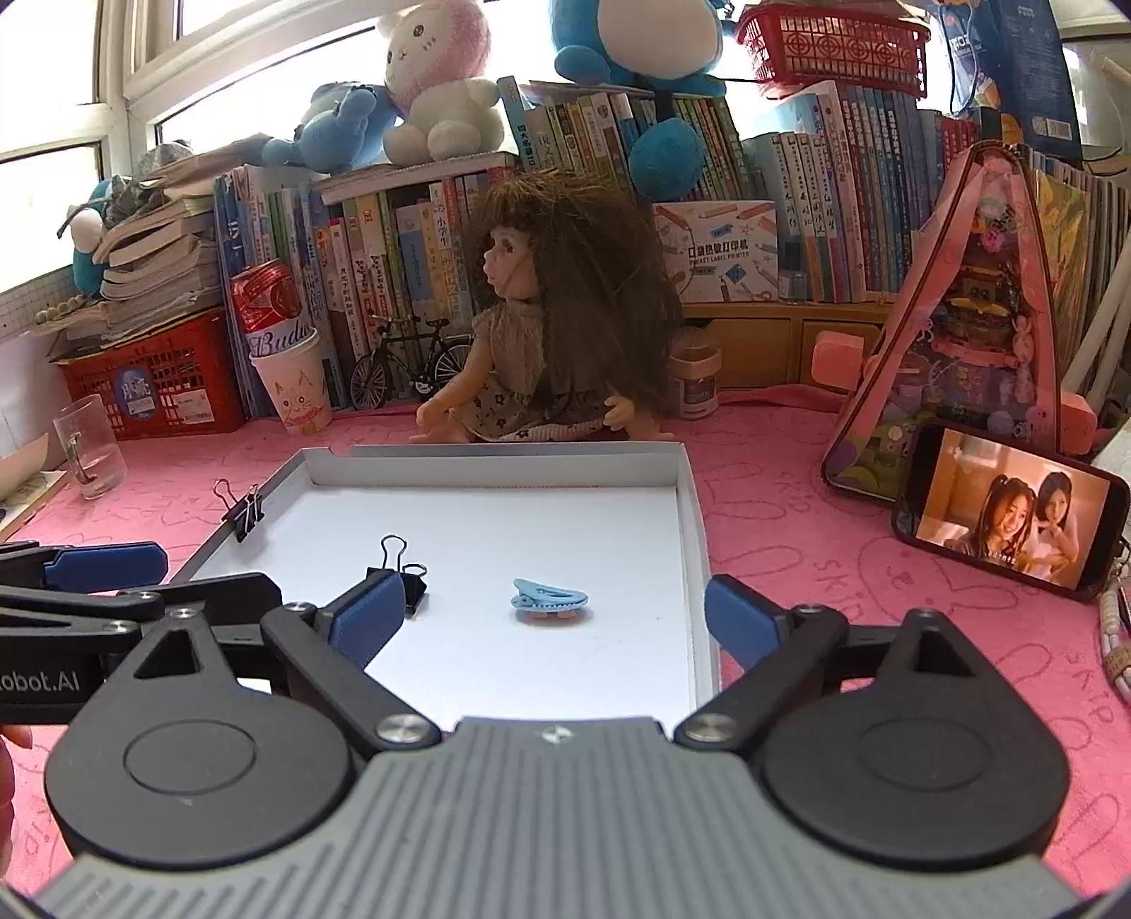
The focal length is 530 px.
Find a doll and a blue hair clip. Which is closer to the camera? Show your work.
Doll: at (567, 358), depth ~ 40.7 cm
Blue hair clip: at (536, 598), depth ~ 26.5 cm
Depths: 26.5 < 40.7
Closer: blue hair clip
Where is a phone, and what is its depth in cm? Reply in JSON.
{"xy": [987, 502], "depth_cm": 24.4}
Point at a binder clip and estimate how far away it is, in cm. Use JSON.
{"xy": [245, 512], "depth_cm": 32.1}
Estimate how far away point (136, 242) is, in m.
0.449
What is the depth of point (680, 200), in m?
0.457
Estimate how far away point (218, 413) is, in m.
0.549
